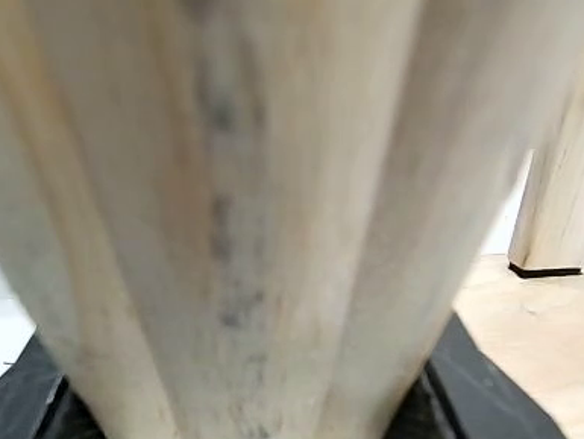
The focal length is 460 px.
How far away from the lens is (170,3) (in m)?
0.03

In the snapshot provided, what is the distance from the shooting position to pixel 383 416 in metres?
0.07

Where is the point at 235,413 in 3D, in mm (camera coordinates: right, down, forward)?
(-7, 25, 57)

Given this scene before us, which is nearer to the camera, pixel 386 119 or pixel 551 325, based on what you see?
pixel 386 119

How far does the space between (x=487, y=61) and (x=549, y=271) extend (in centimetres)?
29.1

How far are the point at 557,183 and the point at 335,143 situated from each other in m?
0.27

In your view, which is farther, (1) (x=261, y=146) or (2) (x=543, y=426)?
(2) (x=543, y=426)

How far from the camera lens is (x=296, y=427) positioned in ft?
0.20

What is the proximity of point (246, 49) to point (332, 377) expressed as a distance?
40 millimetres

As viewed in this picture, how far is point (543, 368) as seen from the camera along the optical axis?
0.20 meters

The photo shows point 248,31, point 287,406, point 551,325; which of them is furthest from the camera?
point 551,325

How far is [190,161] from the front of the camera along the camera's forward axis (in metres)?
0.04

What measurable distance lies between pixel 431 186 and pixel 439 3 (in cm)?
1.5

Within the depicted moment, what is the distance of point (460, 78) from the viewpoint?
1.46 inches

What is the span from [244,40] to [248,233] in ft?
0.05

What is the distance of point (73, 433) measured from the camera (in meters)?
0.06

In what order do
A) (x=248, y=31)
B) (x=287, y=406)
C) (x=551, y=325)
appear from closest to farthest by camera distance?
(x=248, y=31) → (x=287, y=406) → (x=551, y=325)

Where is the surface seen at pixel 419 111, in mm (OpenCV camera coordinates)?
(10, -8, 38)

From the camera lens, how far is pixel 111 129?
0.04 m

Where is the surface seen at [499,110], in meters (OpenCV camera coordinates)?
(0.016, -0.009, 0.039)

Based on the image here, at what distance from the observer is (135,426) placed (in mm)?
60

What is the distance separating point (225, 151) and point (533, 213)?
0.28m

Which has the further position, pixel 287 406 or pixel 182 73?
pixel 287 406
